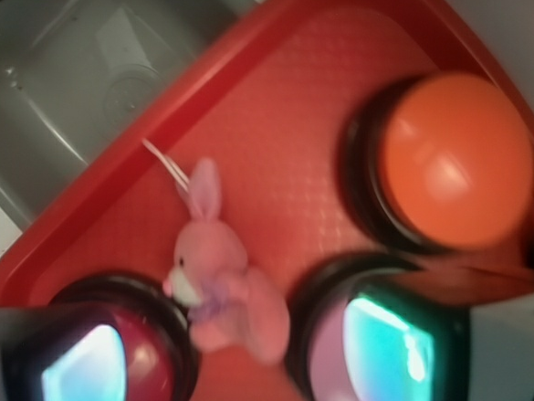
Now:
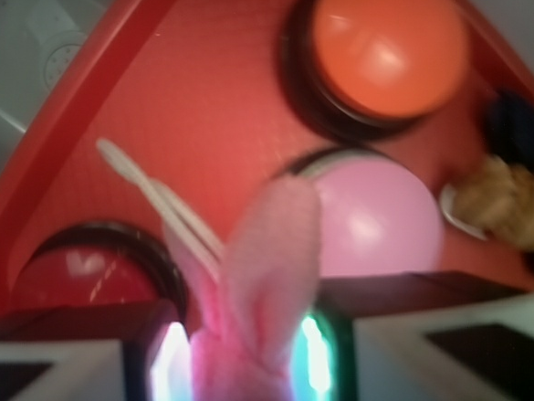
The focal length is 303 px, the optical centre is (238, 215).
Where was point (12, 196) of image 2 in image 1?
[50, 235]
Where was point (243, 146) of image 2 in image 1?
[289, 232]
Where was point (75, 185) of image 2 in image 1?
[114, 233]
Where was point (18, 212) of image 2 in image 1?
[52, 248]
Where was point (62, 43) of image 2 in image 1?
[128, 75]
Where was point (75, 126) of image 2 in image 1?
[128, 178]
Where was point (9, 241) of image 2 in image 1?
[36, 272]
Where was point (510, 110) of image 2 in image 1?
out of view
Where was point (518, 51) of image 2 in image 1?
out of view
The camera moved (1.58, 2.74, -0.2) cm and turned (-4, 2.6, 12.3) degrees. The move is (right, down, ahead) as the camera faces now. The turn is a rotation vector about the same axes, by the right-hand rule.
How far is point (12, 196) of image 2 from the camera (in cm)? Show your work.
Match in image 1: (50, 235)
Lens distortion: too large to triangulate
Depth ≈ 13.4 cm
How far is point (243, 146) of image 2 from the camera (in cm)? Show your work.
Match in image 1: (289, 232)
Lens distortion: small
Corrected for the turn = (289, 232) rotated by (4, -2.6, -12.3) degrees = (275, 201)
Parallax in y = 201 - 146 = 55 px
Pixels from centre = 201 - 215 = -14 px
Depth = (focal length × move down - pixels from centre × move ahead) / parallax = (303 × 2.74 - (-14) × (-0.2)) / 55 = (830.22 - 2.8) / 55 = 827.42 / 55 = 15.0 cm
